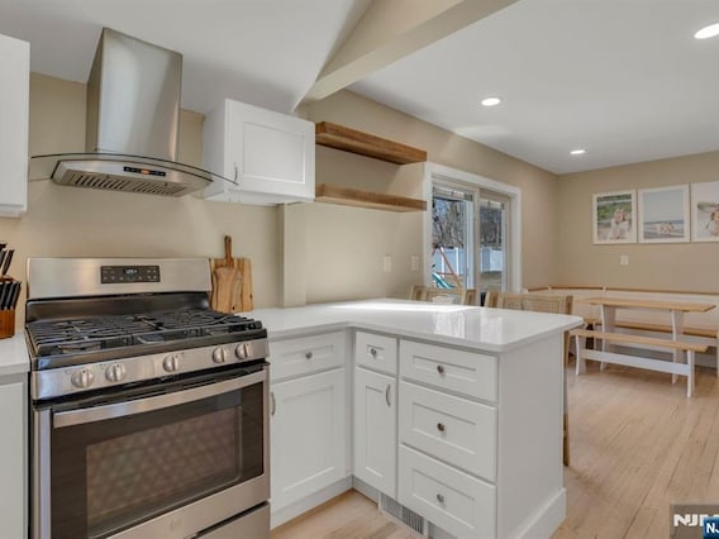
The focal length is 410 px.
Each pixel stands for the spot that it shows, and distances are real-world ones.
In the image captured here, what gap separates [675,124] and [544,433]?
3405 mm

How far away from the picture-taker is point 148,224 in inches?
78.9

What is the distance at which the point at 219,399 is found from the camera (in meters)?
1.48

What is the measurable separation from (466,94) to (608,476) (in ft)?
8.34

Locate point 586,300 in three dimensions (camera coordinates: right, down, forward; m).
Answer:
(2.38, 0.33, 4.42)

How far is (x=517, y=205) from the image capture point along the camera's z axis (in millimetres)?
4712

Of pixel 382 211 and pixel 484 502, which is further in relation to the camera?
pixel 382 211

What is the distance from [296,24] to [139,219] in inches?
47.0

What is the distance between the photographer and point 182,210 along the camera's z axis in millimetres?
2122

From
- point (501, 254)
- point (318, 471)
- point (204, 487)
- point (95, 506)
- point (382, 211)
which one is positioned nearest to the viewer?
point (95, 506)

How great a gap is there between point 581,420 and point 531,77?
2478mm

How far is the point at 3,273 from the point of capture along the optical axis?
1526 mm

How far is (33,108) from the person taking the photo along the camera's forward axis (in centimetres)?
169

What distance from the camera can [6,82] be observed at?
1353 mm

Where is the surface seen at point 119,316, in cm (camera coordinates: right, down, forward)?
(-105, 21, 177)

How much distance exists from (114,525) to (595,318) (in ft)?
17.2

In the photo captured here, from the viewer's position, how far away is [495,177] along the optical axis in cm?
432

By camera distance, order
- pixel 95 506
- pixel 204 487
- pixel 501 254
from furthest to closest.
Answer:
pixel 501 254
pixel 204 487
pixel 95 506

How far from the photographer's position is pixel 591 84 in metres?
2.86

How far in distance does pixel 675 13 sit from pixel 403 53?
4.39 feet

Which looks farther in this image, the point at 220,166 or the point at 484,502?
the point at 220,166

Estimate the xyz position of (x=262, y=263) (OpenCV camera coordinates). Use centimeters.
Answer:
(-58, -3, 244)

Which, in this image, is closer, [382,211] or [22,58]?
[22,58]
